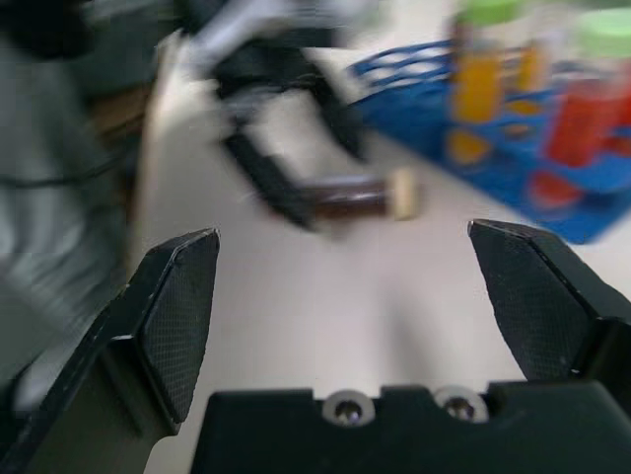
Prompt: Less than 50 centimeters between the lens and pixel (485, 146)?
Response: yes

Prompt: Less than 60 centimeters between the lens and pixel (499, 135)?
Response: yes

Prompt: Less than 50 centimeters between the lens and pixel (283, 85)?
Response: yes

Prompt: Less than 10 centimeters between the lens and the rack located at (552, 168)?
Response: no

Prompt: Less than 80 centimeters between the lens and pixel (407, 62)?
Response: yes

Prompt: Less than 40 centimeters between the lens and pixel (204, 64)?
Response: yes

